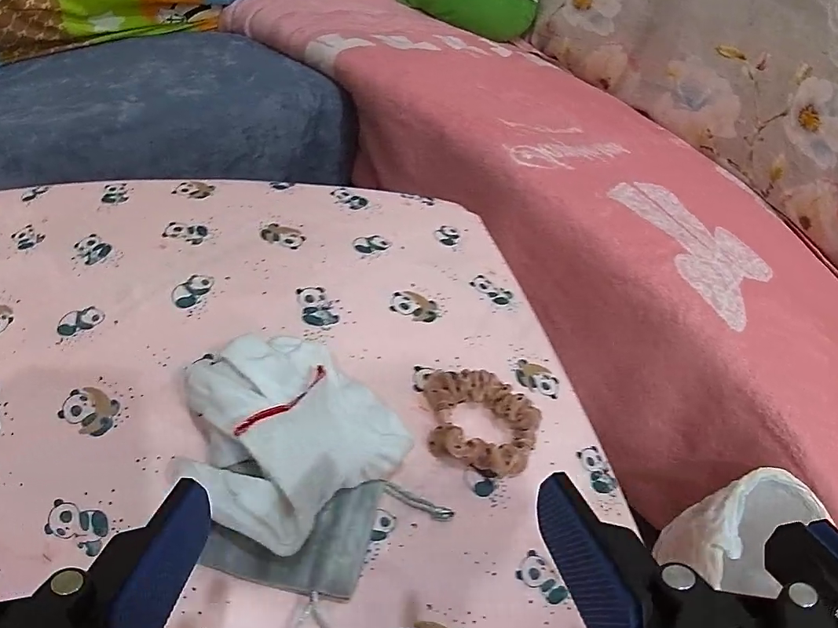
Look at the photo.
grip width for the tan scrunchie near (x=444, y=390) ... 7 centimetres.
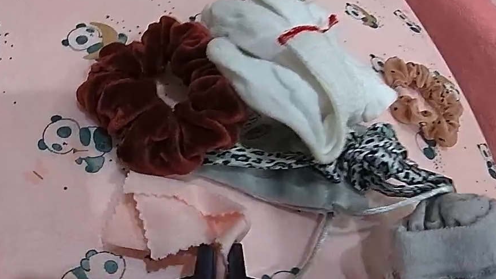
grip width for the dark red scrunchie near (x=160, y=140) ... 5 centimetres.
